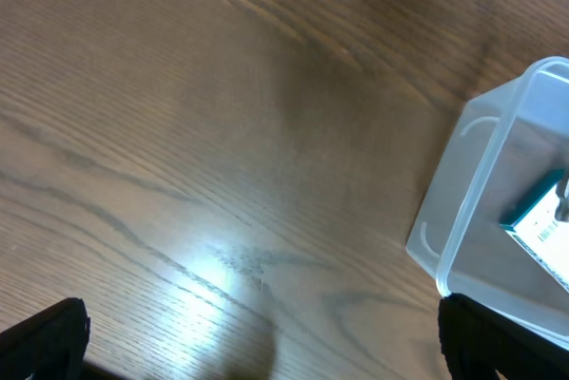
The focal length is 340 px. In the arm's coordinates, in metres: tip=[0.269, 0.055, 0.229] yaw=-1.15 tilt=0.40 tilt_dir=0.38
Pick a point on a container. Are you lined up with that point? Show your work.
Container: pixel (535, 121)
Going straight down, the gripper lands at: (270, 211)
Gap right in the picture ≈ 0.255 m
Gap up in the picture ≈ 0.088 m
Picture right, in the arm's axes = (cos(yaw), sin(yaw)) = (cos(-1.15), sin(-1.15)) = (0.408, -0.913)
Picture up, in the arm's axes = (-sin(yaw), cos(yaw)) = (0.913, 0.408)
Move = gap right × picture right + gap up × picture up = 0.255 × (0.408, -0.913) + 0.088 × (0.913, 0.408) = (0.184, -0.197) m
New position = tip + move = (0.269, 0.055) + (0.184, -0.197) = (0.453, -0.142) m
Distance to move = √(0.184² + (-0.197)²) = 0.270 m
Lined up (within 0.02 m)? 0.270 ≥ 0.02, so no
